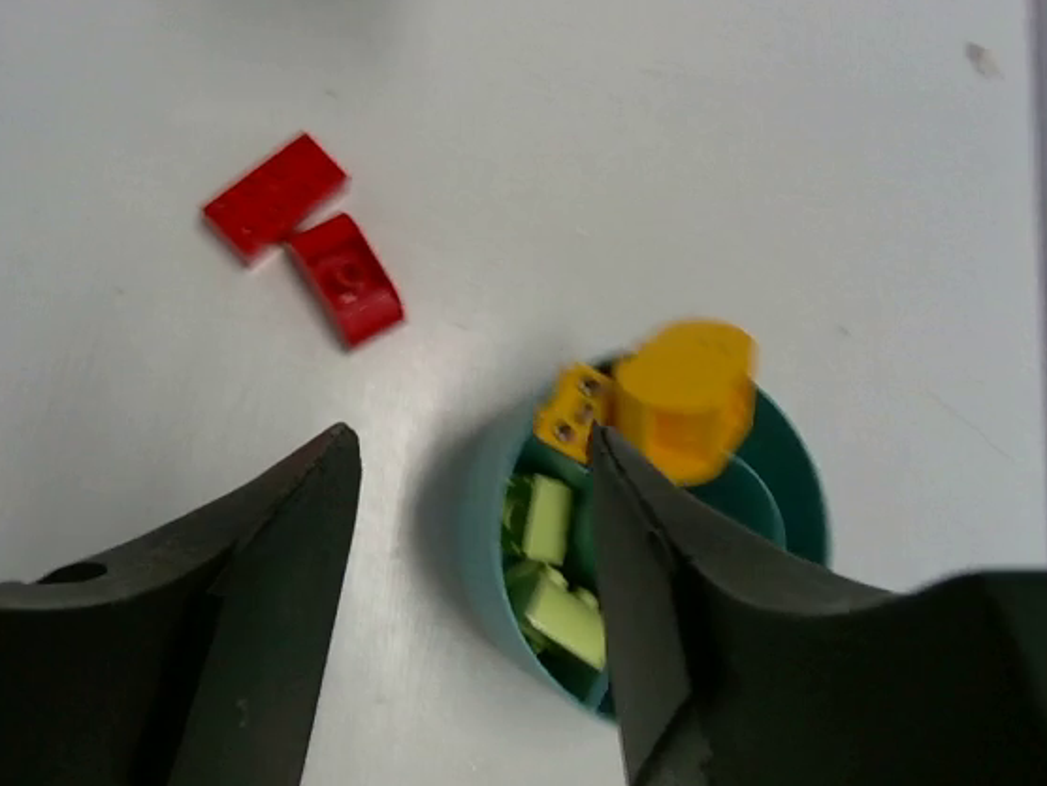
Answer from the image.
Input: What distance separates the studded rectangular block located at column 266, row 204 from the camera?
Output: About 34.1 cm
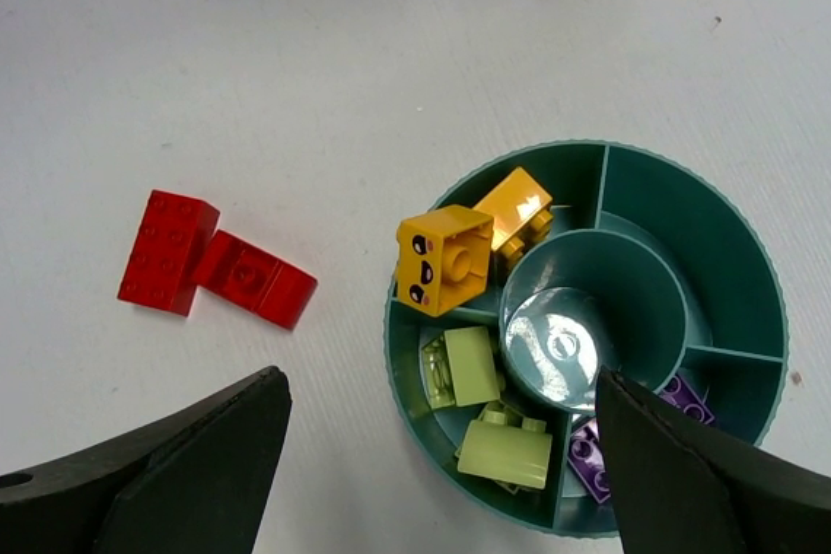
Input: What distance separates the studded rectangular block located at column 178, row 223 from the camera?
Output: About 30.8 cm
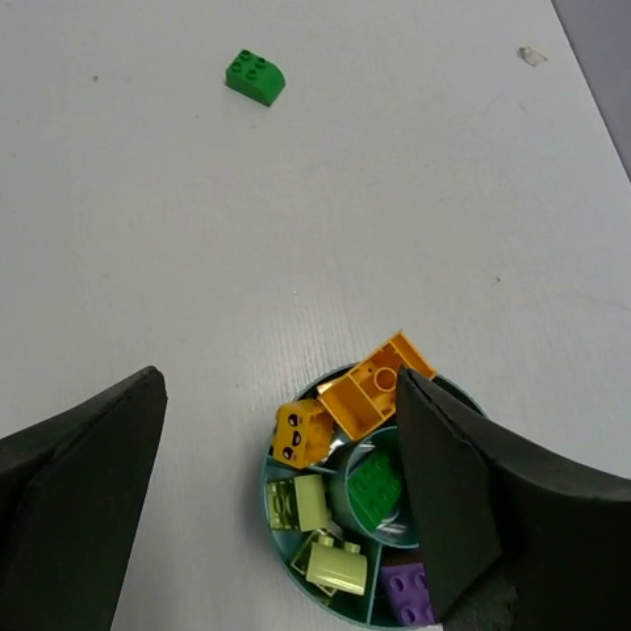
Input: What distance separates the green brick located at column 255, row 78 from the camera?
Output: About 46.7 cm
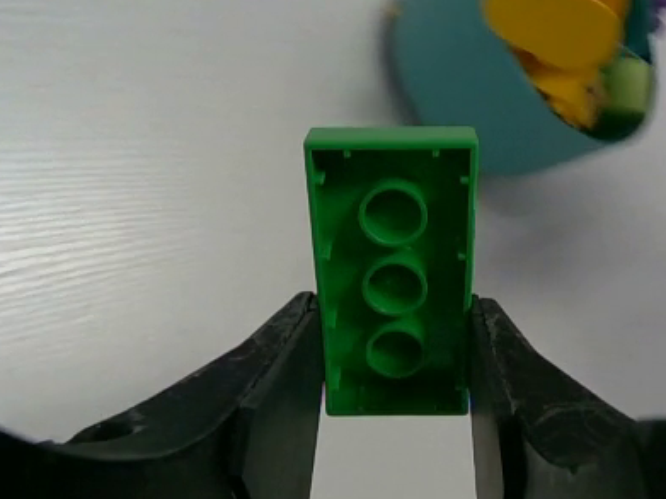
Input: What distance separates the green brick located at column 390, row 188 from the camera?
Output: About 12.4 cm
